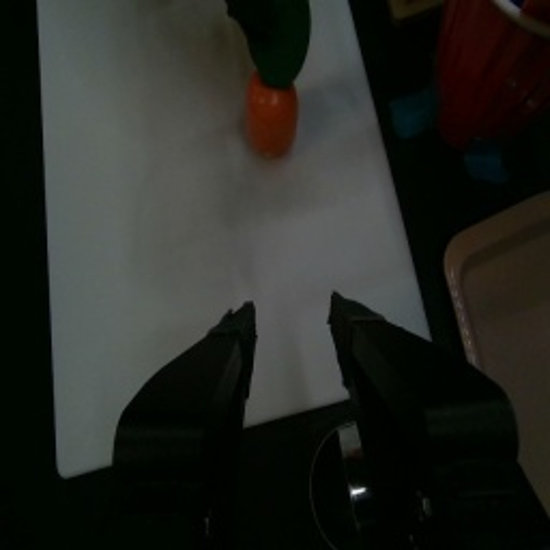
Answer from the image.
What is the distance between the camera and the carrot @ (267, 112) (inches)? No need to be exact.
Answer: 9 in
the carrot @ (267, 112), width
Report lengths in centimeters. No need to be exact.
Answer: 4 cm
